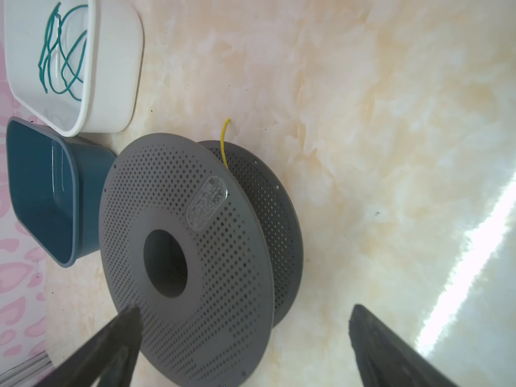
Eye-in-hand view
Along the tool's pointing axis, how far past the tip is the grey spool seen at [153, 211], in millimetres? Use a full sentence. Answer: Only counting the approach direction, the grey spool seen at [153, 211] is forward of the fingertip plane by 92 millimetres.
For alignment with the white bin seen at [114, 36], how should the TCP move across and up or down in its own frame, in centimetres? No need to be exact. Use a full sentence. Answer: The sideways and vertical offset from the gripper's axis to the white bin seen at [114, 36] is 13 centimetres left and 12 centimetres up.
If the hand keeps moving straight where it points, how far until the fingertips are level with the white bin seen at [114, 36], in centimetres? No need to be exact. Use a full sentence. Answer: The forward offset of the white bin seen at [114, 36] from the gripper's fingertips along the gripper's axis is 21 centimetres.
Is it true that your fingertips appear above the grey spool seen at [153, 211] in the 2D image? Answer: No.
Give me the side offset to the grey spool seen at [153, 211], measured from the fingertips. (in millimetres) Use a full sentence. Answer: The lateral offset of the grey spool seen at [153, 211] from the gripper fingertips is 71 millimetres left.
